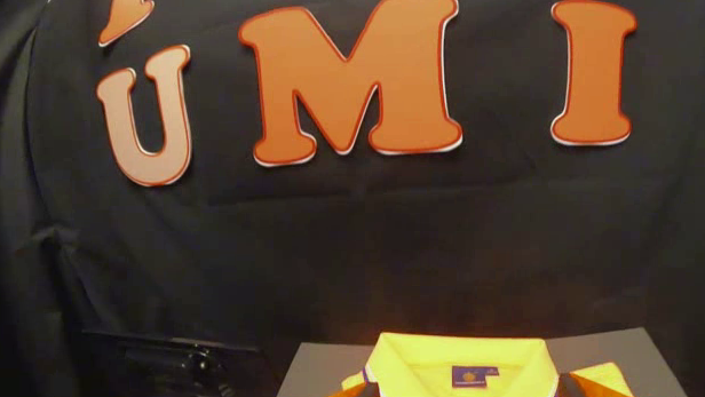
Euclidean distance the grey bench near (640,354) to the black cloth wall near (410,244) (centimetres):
49.5
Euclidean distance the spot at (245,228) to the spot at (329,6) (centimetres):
51.0
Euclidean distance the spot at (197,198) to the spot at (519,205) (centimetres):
65.4
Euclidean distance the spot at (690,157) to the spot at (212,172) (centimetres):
95.0
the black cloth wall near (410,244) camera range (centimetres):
70.7
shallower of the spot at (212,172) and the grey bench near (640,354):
grey bench near (640,354)
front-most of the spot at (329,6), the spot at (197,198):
spot at (329,6)
